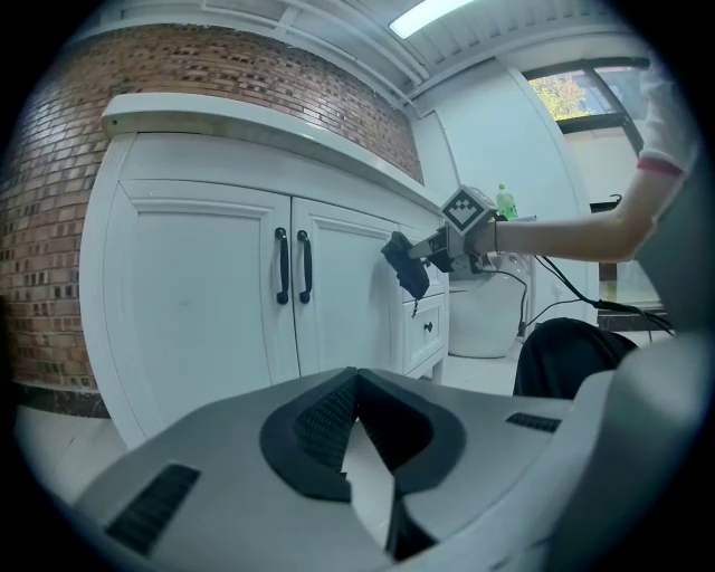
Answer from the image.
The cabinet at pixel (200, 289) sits 202 mm from the camera.
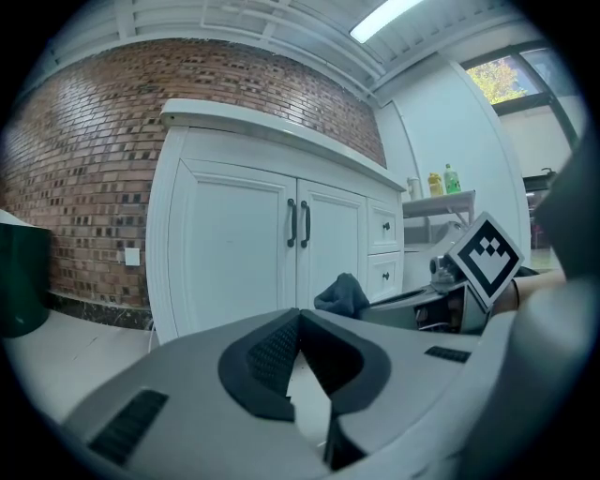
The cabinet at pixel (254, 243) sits 351 mm from the camera.
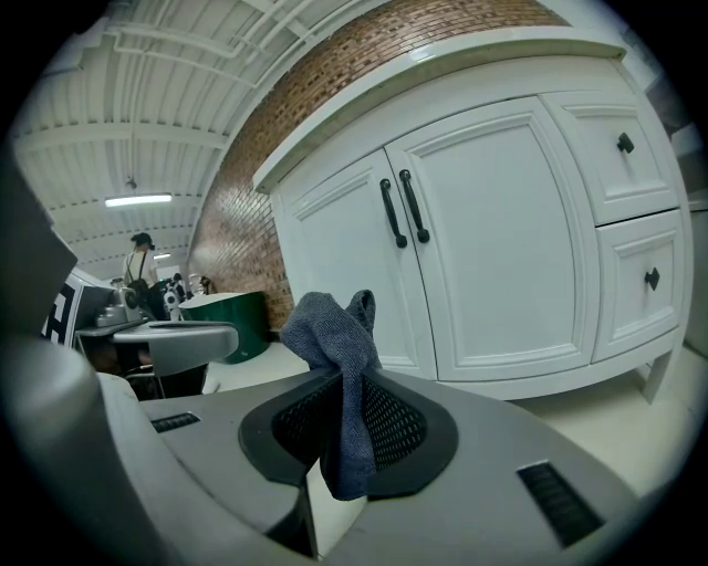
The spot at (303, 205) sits 402 mm from the camera.
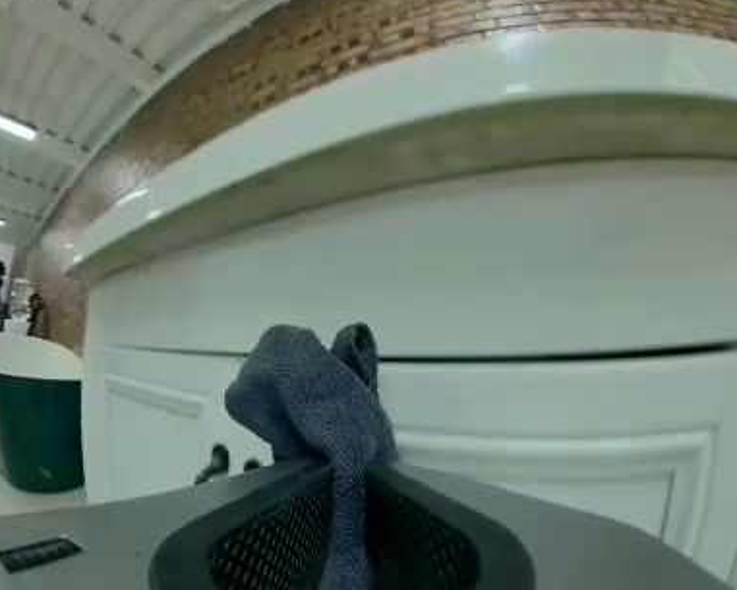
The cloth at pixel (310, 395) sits 99 mm from the camera.
